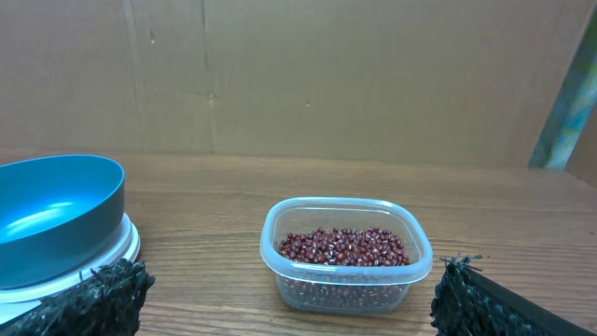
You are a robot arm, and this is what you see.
Under 30 centimeters from the camera, pixel 481,143?
Answer: no
Distance of pixel 154,226 relative to pixel 543,65?
Answer: 71.4 centimeters
Checking: how far is pixel 392,291 from my camera right now?
Answer: 27.1 centimeters
whether pixel 588,184 is farther from the viewer than pixel 154,226
Answer: yes
How far into the scene is pixel 492,144, counting from the camera?
Answer: 61.8 centimeters
Determine the distance from pixel 34,27 to pixel 588,184.
Answer: 107.4 centimeters
Give me the range from the camera to pixel 34,27.
Answer: 54.9 centimeters
